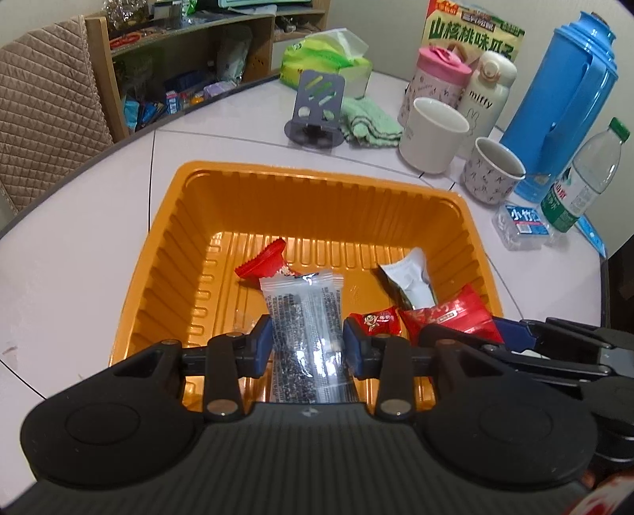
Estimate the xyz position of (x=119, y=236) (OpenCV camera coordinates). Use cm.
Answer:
(-20.0, -1.4, 26.6)

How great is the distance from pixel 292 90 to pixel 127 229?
38.3 cm

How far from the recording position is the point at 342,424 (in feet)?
0.182

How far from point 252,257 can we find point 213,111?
0.948ft

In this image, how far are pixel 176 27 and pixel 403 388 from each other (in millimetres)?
955

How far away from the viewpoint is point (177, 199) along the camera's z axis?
218mm

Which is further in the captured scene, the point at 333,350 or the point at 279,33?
the point at 279,33

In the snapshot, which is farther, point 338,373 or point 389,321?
point 389,321

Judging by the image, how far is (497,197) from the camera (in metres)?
0.340

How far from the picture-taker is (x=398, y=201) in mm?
263

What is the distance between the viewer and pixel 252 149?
36.9 cm

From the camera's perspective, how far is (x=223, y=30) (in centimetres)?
91.9

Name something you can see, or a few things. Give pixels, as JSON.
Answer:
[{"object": "blue thermos", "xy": [562, 107]}]

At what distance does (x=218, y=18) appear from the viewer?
0.676 meters

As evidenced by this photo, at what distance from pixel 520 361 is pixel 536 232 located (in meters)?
0.312

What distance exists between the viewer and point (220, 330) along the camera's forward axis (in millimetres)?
226

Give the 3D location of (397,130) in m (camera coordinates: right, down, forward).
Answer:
(0.130, -0.177, 0.400)

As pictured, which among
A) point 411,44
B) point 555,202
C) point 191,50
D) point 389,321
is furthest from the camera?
point 191,50
